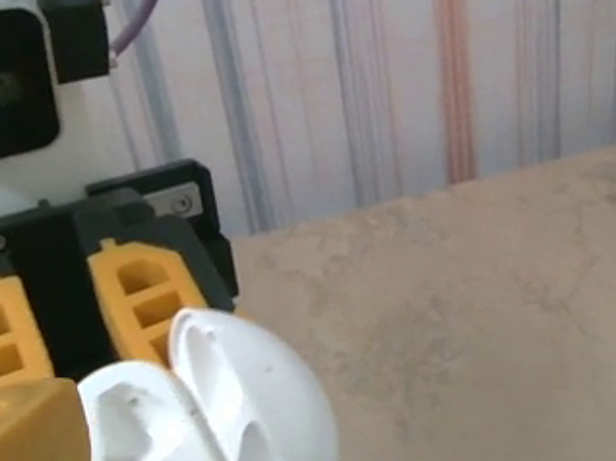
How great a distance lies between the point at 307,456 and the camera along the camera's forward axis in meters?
0.131

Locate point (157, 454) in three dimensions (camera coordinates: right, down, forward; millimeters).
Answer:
(-25, 38, 139)

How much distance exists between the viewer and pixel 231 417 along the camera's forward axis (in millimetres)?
137

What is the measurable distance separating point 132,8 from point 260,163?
7.79 inches

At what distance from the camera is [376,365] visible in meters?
0.582

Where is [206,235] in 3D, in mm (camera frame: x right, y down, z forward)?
(-30, 1, 234)

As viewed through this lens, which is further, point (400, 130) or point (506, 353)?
point (400, 130)

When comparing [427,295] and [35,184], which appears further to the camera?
[427,295]

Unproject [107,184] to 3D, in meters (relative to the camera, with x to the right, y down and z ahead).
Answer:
(-0.056, -0.013, 0.224)

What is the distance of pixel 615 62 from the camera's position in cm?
80.5

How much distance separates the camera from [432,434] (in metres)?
0.518

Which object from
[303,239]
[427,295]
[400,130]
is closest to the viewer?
[427,295]

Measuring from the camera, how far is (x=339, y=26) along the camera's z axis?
2.388 ft

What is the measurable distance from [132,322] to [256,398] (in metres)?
0.053

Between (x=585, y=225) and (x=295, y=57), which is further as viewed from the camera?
(x=295, y=57)

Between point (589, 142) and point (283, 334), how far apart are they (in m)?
0.453

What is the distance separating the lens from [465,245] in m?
0.683

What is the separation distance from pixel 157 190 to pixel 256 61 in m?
0.524

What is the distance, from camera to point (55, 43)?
0.617 ft

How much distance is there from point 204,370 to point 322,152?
26.00 inches

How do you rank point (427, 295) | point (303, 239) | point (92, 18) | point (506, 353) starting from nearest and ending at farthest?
point (92, 18) < point (506, 353) < point (427, 295) < point (303, 239)

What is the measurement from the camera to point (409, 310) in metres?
0.624

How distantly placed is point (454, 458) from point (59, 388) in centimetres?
44.2
